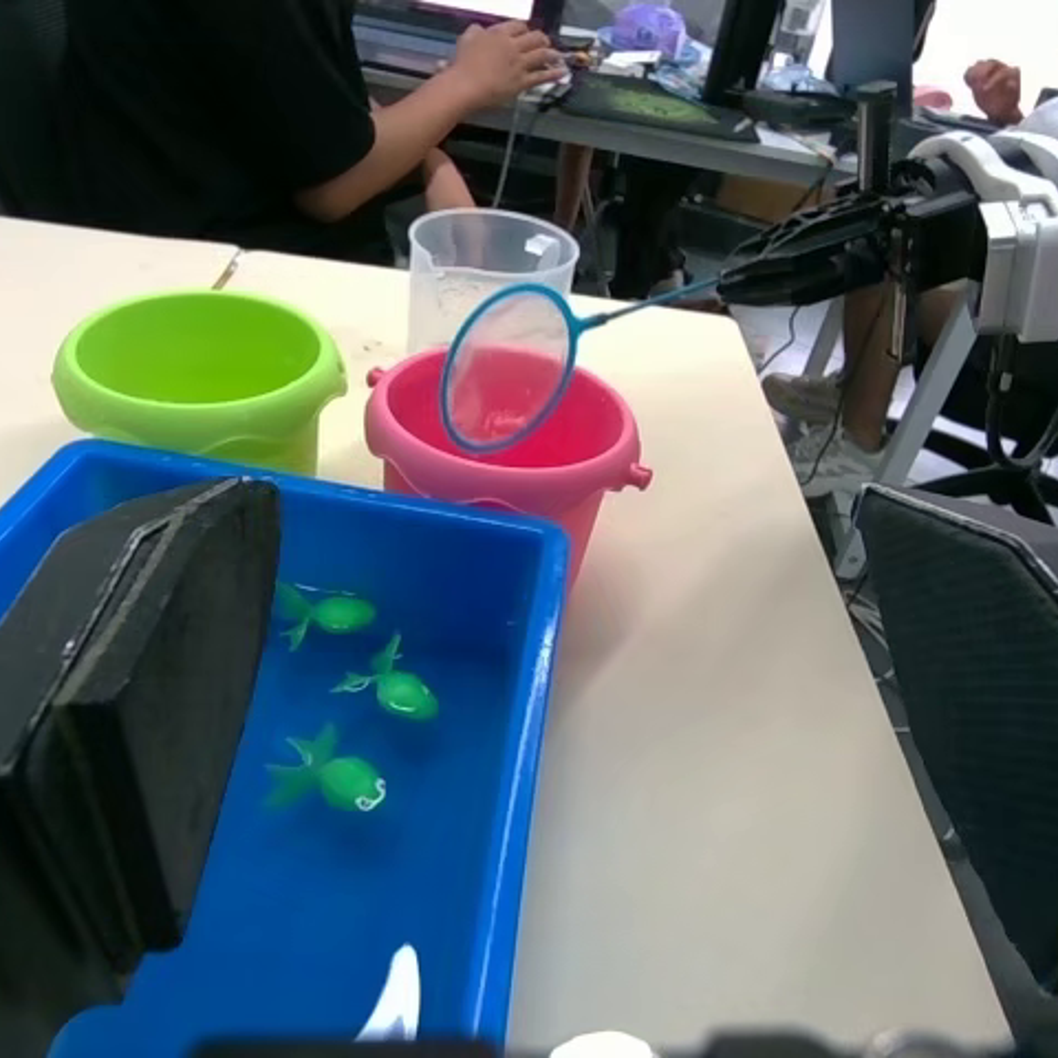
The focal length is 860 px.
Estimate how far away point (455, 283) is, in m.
0.416
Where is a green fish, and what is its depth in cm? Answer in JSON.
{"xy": [347, 781], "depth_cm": 27.7}
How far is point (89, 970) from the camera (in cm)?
6.5
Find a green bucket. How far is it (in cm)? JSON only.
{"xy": [142, 373], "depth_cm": 38.8}
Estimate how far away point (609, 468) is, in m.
0.323
